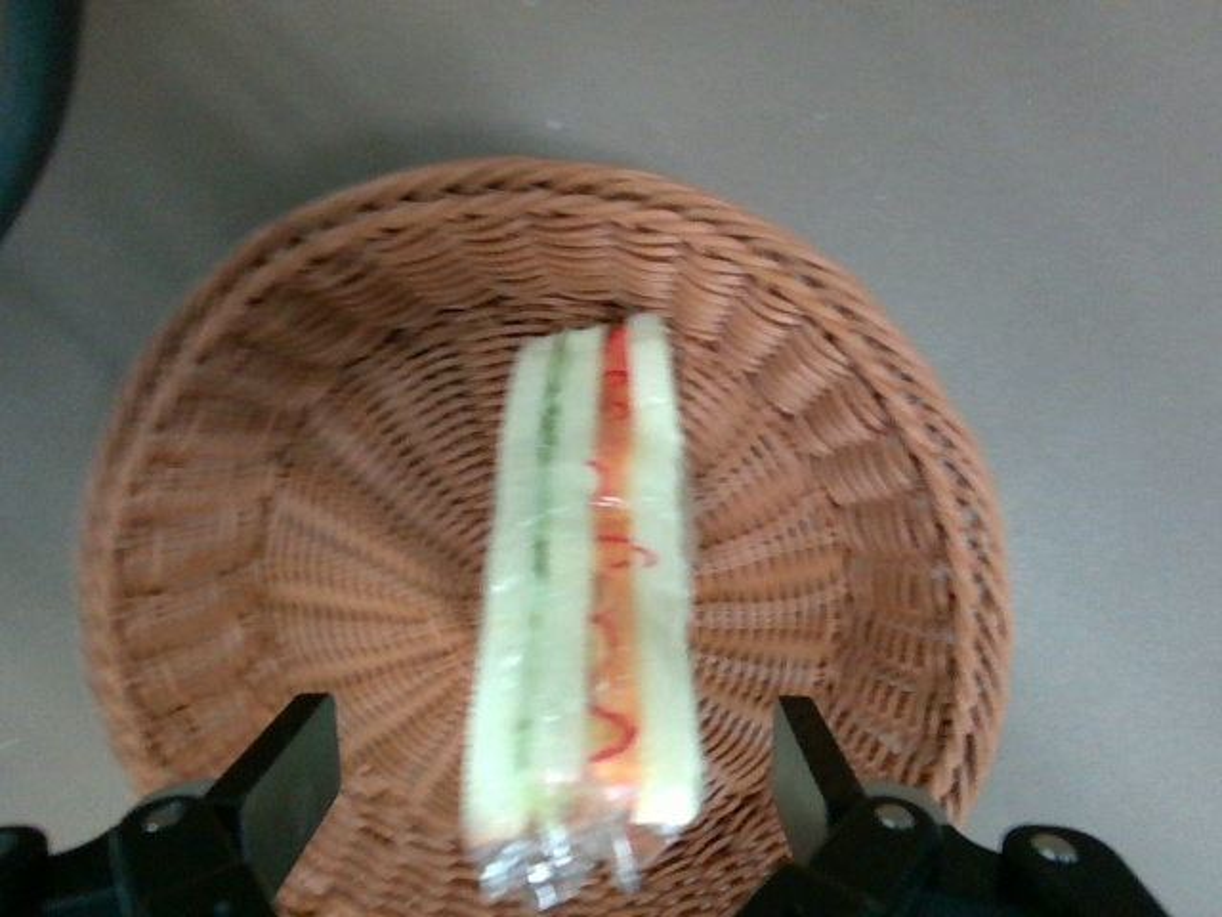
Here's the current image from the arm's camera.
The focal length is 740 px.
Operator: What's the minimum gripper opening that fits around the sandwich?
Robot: 51 millimeters
